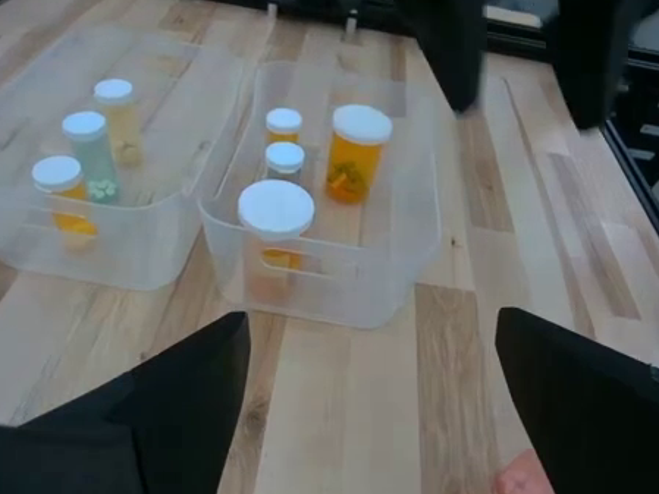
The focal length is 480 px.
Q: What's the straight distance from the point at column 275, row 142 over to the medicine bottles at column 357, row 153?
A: Approximately 0.066 m.
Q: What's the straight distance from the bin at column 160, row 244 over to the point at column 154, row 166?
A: Approximately 0.140 m.
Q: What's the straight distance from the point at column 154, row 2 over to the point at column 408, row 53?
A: Approximately 0.338 m.
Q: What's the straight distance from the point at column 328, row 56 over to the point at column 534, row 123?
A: Approximately 0.256 m.
